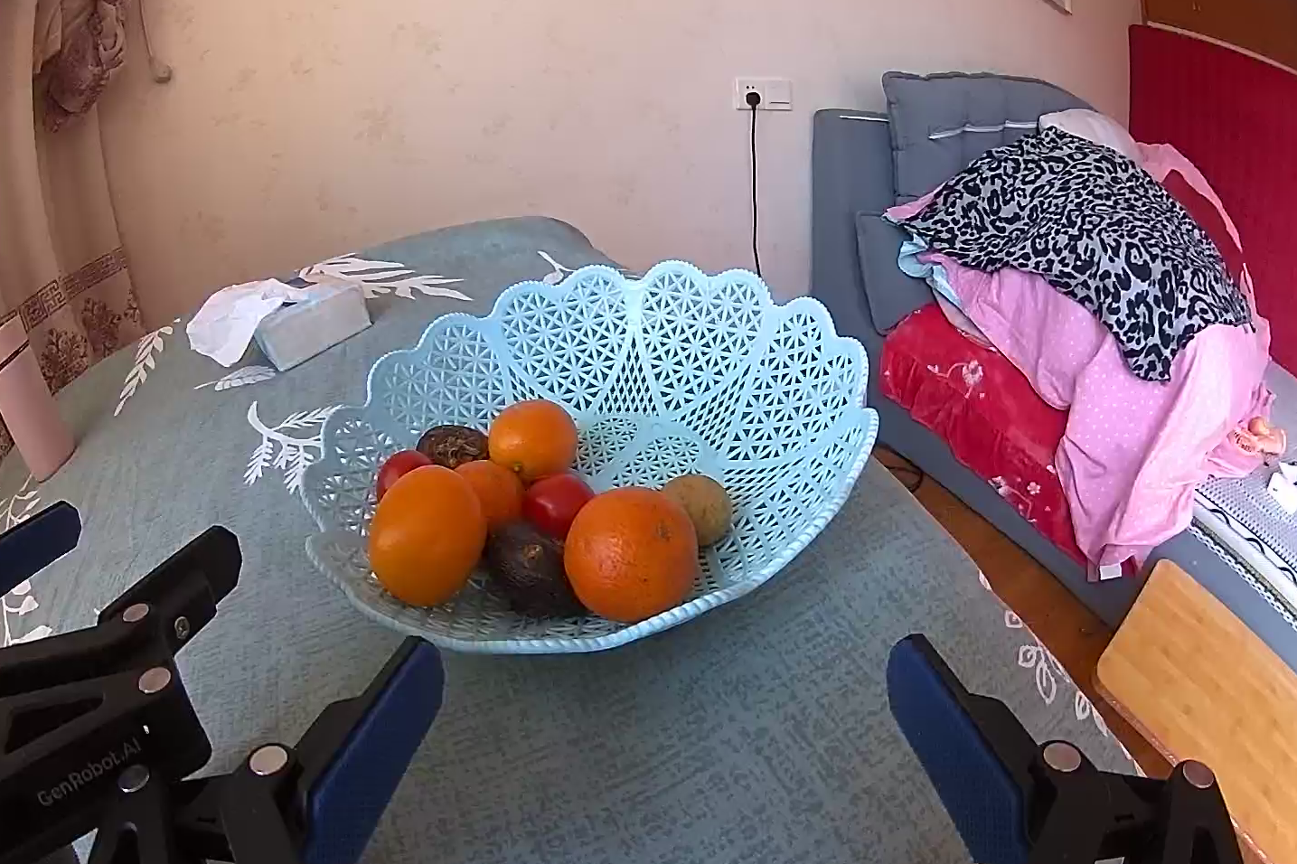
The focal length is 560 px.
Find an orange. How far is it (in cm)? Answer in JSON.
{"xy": [633, 540], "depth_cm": 14.7}
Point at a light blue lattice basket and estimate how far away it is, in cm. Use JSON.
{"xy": [678, 369], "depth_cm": 26.8}
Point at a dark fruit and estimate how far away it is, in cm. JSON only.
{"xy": [447, 446], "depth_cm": 22.1}
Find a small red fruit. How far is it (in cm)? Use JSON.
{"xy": [553, 503], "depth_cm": 19.6}
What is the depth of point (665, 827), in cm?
12.5
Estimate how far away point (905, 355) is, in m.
1.274
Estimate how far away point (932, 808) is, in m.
0.116
